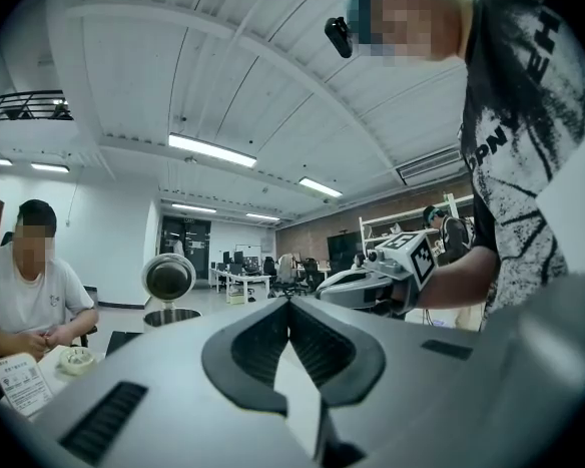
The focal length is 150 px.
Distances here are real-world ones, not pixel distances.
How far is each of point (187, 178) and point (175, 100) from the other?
2051 millimetres

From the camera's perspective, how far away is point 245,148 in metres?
2.237

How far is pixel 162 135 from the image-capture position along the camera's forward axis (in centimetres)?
159.2

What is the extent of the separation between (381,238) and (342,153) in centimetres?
202.8

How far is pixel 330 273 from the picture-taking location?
4190 millimetres

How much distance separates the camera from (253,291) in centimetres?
450.7

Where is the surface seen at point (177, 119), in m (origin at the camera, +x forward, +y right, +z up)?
(1.405, -1.542, 1.519)

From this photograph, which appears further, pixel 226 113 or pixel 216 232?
pixel 216 232

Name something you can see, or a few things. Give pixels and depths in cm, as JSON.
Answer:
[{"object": "kettle", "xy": [168, 315], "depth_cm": 28.3}]

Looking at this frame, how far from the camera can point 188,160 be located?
5.969 feet

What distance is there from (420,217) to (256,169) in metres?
3.860

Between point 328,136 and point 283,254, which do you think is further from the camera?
point 283,254

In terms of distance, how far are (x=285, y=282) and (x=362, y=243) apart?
2.249 metres

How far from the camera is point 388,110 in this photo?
58.10 inches

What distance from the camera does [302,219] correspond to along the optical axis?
5.207 meters

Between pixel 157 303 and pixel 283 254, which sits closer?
pixel 157 303

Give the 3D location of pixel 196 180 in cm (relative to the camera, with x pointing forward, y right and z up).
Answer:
(304.7, -223.7, 122.3)

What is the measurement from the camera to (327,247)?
4.828m
